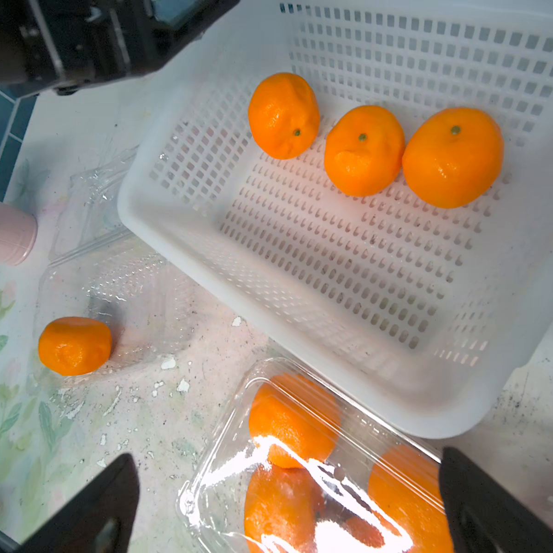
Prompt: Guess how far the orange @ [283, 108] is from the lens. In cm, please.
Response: 30.7 centimetres

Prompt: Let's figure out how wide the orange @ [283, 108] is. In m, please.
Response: 0.072 metres

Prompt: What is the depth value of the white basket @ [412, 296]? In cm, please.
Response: 29.2 centimetres

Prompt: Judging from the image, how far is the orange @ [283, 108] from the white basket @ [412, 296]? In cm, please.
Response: 21.1 centimetres

